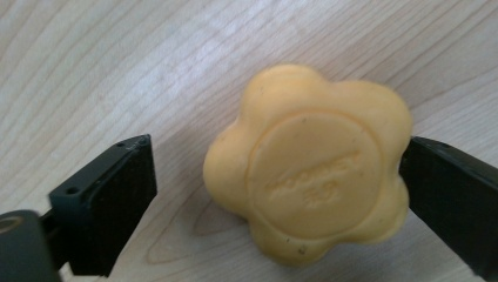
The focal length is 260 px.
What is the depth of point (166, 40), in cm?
9.7
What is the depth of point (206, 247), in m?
0.116
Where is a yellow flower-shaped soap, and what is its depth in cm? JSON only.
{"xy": [301, 163], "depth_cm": 6.4}
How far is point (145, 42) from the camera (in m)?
0.098
